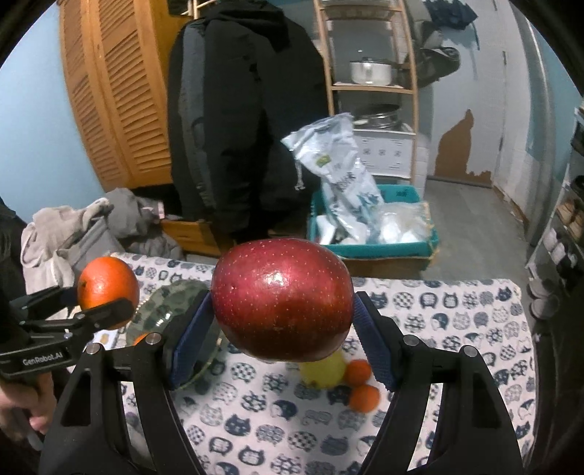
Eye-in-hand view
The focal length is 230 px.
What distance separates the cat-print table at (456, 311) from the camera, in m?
0.336 m
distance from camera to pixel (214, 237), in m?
0.963 m
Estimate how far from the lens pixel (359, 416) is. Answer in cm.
25.0 cm
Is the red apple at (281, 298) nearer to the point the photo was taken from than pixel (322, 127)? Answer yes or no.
yes
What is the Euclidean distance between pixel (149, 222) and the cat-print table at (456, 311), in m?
1.147 m
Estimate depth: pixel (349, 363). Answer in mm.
299 mm
